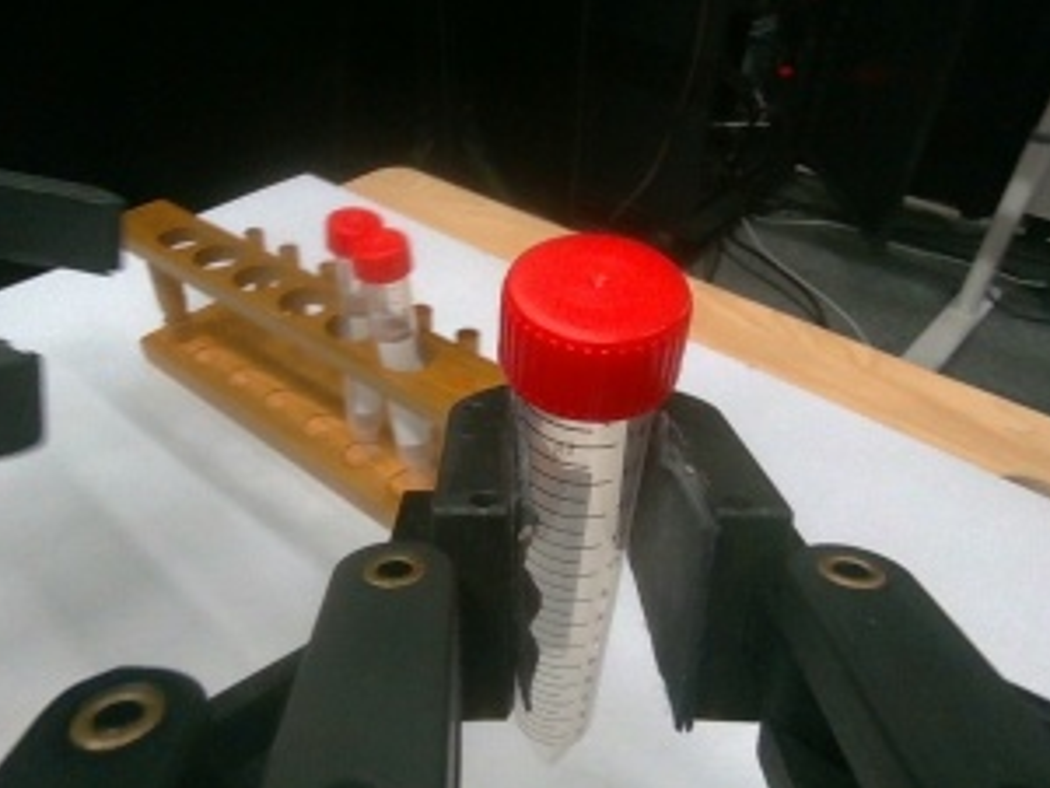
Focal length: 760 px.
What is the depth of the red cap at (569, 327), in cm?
7.0
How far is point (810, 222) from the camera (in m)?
1.93
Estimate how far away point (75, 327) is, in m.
0.45
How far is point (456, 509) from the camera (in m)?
0.07
